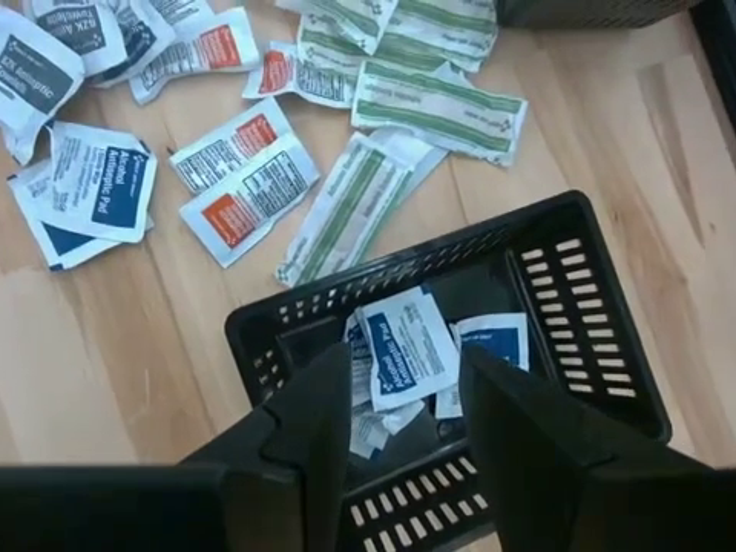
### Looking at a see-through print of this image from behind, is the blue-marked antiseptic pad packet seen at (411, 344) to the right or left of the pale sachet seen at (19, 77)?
left

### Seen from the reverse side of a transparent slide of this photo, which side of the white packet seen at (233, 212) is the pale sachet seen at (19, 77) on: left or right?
right

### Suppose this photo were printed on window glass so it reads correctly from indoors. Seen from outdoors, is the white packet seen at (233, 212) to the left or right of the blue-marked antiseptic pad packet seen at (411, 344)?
right

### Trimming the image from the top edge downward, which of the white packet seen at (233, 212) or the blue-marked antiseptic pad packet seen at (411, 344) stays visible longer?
the blue-marked antiseptic pad packet

